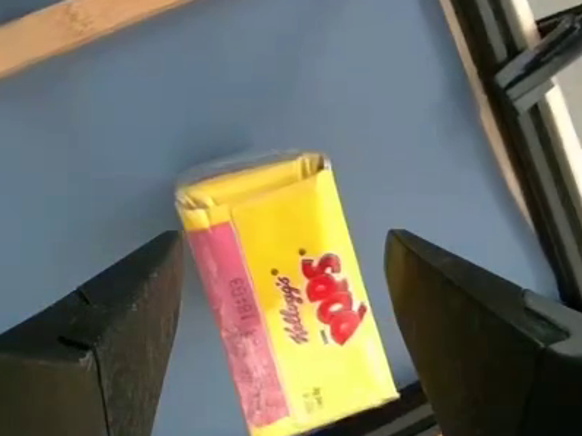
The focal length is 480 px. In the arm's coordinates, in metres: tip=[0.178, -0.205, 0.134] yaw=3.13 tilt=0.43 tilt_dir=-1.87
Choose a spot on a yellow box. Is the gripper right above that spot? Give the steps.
Yellow box: at (286, 298)
Spot straight below the gripper: (277, 244)
Error right in the image ≈ 0.003 m
Error up in the image ≈ -0.015 m
Image right, in the arm's axes = (cos(yaw), sin(yaw)) = (cos(3.13), sin(3.13)) = (-1.000, 0.012)
Image up, in the arm's axes = (-sin(yaw), cos(yaw)) = (-0.012, -1.000)
Move = error right × image right + error up × image up = 0.003 × (-1.000, 0.012) + (-0.015) × (-0.012, -1.000) = (-0.003, 0.015) m
New position = tip + move = (0.178, -0.205) + (-0.003, 0.015) = (0.175, -0.190) m
Length of the move = √((-0.003)² + 0.015²) = 0.015 m
Lined up (within 0.02 m)? 0.015 < 0.02, so yes
